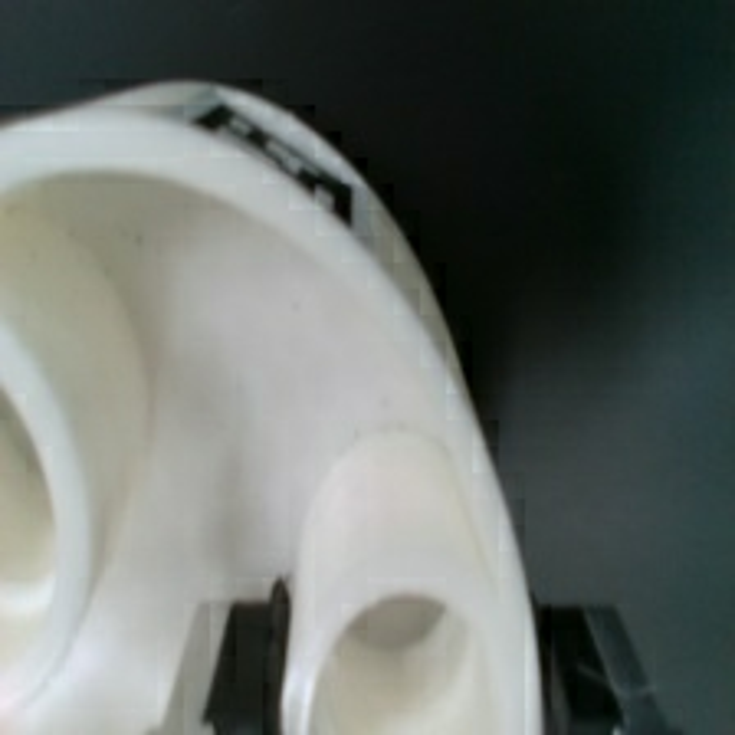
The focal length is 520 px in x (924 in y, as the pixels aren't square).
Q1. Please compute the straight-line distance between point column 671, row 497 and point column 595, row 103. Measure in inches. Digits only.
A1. 2.1

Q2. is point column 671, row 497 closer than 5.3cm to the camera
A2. no

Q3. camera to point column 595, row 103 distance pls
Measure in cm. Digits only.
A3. 9.9

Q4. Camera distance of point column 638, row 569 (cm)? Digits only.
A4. 11.7

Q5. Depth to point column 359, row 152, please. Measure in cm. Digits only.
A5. 9.9

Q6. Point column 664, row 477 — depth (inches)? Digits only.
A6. 4.5

